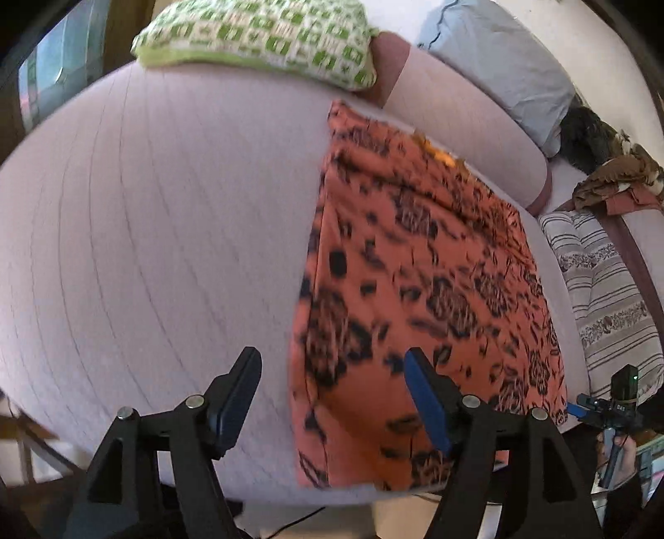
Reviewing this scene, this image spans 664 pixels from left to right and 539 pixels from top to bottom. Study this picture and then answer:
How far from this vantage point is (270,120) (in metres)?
0.272

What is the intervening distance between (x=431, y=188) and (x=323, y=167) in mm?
172

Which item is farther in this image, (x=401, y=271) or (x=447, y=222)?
(x=447, y=222)

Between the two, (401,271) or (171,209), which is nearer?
(171,209)

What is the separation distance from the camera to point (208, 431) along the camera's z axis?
0.062 meters

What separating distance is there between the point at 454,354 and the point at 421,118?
61.8 cm

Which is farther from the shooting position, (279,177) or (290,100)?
(290,100)

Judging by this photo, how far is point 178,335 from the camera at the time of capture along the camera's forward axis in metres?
0.138

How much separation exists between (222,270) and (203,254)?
20 mm

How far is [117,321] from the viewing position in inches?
4.76

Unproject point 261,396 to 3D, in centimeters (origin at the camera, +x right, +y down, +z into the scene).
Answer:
(-4.3, 7.0, 14.4)

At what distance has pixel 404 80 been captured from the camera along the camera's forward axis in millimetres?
482

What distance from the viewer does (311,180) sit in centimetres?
25.1

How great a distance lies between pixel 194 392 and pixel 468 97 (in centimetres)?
84.3

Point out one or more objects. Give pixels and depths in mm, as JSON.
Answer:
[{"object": "pale pink bed sheet", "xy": [158, 232], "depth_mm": 160}]

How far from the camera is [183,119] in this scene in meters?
0.218

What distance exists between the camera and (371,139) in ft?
1.085

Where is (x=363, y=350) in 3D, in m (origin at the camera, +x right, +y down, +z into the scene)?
(0.025, 0.051, 0.187)
